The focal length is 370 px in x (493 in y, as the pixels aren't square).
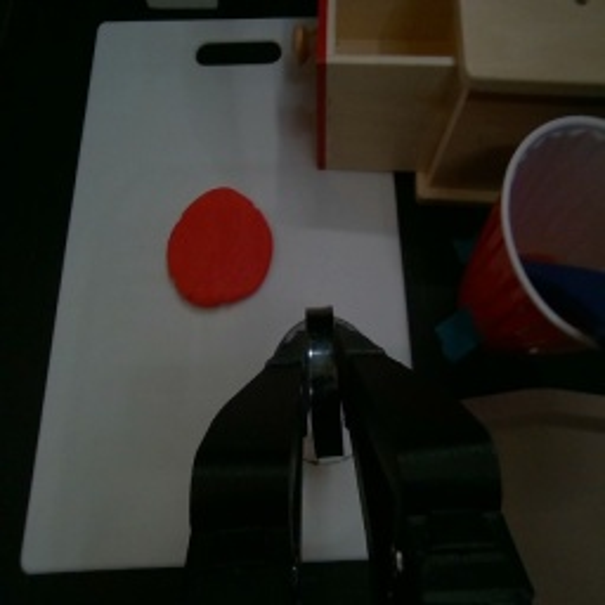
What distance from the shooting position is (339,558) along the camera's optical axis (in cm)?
24.0

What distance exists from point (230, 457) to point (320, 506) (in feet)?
0.641

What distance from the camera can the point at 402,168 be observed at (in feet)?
1.018

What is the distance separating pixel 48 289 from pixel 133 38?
0.204 metres

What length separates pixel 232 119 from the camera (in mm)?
335

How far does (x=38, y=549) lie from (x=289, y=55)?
14.20 inches

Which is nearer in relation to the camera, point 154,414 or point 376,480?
point 376,480

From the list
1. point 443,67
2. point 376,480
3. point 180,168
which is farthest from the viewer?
point 180,168

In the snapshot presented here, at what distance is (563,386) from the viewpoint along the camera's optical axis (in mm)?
266

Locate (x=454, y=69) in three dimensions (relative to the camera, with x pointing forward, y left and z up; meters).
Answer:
(0.233, -0.098, 0.111)

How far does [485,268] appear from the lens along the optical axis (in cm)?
22.4

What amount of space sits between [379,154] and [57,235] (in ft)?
0.896

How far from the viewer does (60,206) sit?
31.6 cm

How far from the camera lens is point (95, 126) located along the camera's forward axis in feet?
1.106

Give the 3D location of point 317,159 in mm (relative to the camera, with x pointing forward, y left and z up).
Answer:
(311, -15, 91)

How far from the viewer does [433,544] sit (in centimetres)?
6.8

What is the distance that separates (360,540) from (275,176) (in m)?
0.222

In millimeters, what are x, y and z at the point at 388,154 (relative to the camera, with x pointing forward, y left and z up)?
(300, -72, 90)

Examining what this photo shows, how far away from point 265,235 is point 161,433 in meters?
0.135

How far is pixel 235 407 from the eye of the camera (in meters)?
0.089

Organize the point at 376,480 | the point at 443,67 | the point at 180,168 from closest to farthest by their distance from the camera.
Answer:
the point at 376,480 < the point at 443,67 < the point at 180,168

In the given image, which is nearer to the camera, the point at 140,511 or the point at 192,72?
the point at 140,511

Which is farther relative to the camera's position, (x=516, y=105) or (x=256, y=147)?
(x=256, y=147)
